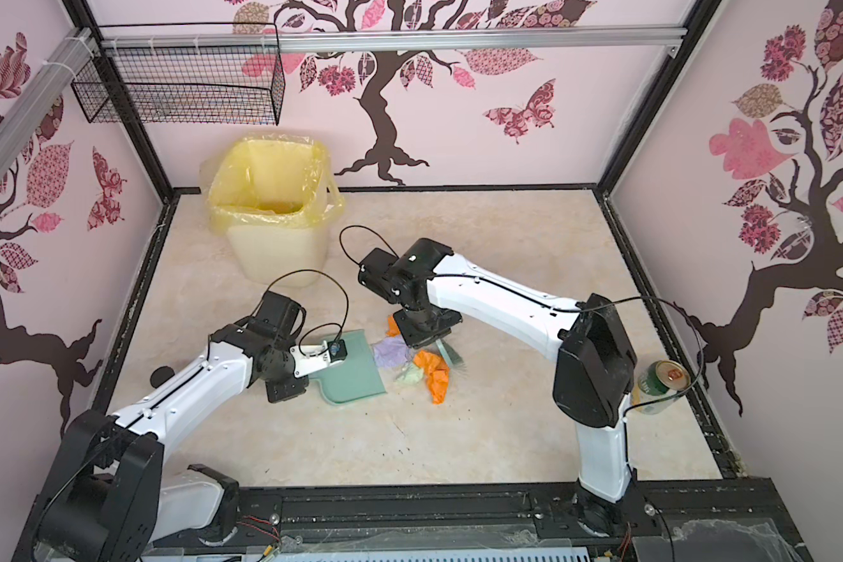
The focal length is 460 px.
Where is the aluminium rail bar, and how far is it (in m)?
(68, 69), 0.812 m
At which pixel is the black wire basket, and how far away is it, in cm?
(169, 73), 95.7 cm
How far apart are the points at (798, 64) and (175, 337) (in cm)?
120.5
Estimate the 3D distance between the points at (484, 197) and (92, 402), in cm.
100.7
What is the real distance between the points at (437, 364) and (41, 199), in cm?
76.4
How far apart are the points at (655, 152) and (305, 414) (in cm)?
101.0
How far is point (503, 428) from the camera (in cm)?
85.5
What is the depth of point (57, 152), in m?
0.840
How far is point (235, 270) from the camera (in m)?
1.046
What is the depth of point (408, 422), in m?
0.859
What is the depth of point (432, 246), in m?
0.636
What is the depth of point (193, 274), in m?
1.074
